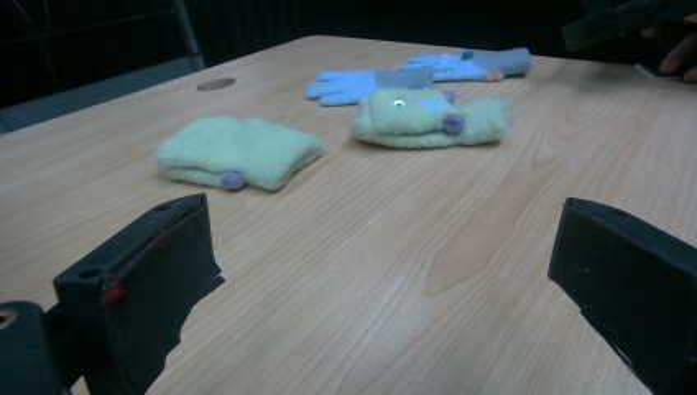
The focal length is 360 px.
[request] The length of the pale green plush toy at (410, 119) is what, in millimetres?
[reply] Physically, the pale green plush toy at (410, 119) is about 110 mm in length.
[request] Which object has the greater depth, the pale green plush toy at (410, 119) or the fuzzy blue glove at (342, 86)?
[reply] For the pale green plush toy at (410, 119) versus the fuzzy blue glove at (342, 86), the deeper object is the fuzzy blue glove.
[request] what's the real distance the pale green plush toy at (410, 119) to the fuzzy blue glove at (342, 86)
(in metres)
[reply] The actual distance between the pale green plush toy at (410, 119) and the fuzzy blue glove at (342, 86) is close to 0.136 m.
